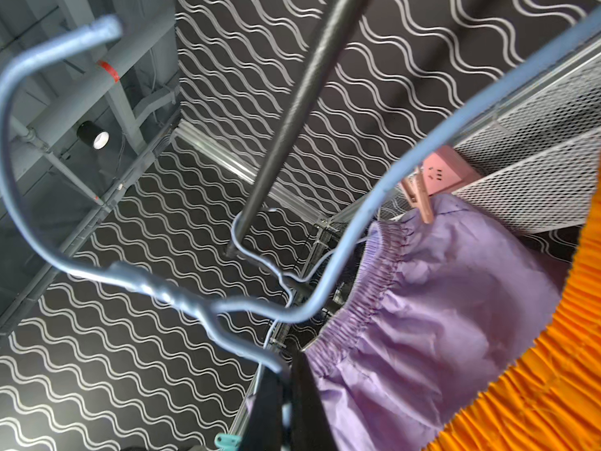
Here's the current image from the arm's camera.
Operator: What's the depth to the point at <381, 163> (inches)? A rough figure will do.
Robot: 23 in
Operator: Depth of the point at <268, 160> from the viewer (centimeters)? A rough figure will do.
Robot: 19 cm
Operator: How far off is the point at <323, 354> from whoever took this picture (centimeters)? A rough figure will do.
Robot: 31 cm
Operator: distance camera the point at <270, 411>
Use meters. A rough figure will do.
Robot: 0.07 m
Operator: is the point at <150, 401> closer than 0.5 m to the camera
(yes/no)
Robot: no
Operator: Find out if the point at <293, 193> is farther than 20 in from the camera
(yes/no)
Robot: yes
